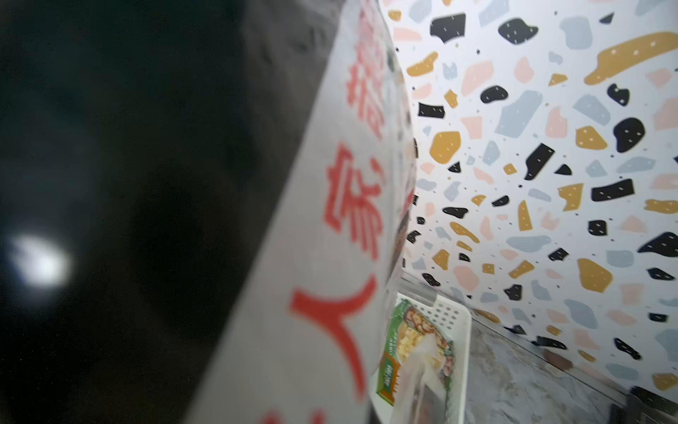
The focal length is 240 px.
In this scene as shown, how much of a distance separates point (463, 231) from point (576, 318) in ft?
0.79

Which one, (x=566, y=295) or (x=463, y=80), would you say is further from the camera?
(x=566, y=295)

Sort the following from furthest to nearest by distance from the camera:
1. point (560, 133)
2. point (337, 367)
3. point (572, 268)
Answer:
point (572, 268) > point (560, 133) > point (337, 367)

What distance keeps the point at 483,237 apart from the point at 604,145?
0.732 ft

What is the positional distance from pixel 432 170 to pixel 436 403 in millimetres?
387

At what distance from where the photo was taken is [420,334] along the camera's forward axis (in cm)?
46.4

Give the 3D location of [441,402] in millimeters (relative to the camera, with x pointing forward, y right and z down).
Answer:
(372, 170, 281)

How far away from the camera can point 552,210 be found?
406 millimetres

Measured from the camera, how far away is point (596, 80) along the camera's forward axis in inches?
12.57

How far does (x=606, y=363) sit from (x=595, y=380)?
1.57 inches

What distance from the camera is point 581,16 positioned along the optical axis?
0.31m

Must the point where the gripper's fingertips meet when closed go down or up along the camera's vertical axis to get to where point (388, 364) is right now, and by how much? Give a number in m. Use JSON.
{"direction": "down", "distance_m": 0.200}

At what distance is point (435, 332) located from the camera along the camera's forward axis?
48.1 centimetres

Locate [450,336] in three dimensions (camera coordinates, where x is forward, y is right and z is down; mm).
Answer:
(498, 245, 245)

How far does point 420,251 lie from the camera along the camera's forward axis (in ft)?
2.01

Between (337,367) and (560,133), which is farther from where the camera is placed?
(560,133)

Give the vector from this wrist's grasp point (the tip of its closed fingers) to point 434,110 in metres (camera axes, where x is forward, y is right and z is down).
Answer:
(0.364, 0.195, -0.232)

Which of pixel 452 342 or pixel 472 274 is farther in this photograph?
pixel 472 274

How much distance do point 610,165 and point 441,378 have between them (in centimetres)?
39.7

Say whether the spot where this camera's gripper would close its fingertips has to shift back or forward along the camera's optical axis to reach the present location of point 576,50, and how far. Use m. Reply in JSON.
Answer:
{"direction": "forward", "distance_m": 0.225}

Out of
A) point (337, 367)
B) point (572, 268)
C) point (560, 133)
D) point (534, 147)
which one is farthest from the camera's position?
point (572, 268)

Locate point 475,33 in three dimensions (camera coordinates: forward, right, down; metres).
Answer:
(0.377, 0.226, -0.263)

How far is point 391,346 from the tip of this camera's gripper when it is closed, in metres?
0.39

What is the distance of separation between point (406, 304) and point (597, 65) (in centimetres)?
45.3

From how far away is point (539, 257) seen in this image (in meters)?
0.45

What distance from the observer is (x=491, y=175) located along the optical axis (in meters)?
0.44

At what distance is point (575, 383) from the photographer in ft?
1.45
